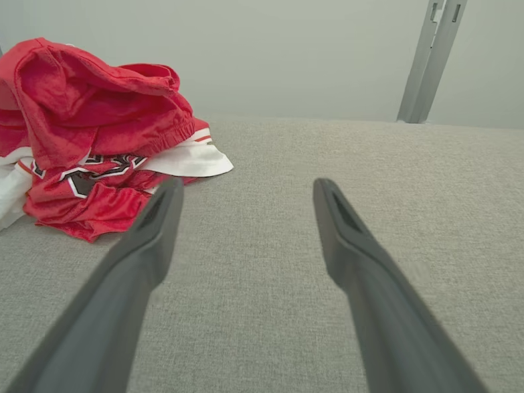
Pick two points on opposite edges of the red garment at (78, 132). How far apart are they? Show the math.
True span ≈ 15.5 cm
Edges: (27, 169), (169, 67)
Span in pixels = √((169 − 27)² + (169 − 67)²) = 175 px
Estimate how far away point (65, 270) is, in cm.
26.6
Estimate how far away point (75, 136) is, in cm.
28.4
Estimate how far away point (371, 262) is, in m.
0.074
